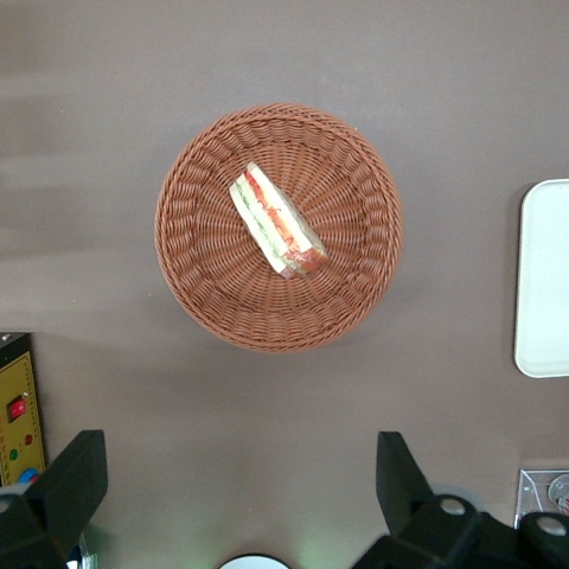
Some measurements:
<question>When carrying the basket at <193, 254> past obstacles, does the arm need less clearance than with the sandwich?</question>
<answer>no</answer>
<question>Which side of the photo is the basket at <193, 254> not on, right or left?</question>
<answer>right</answer>
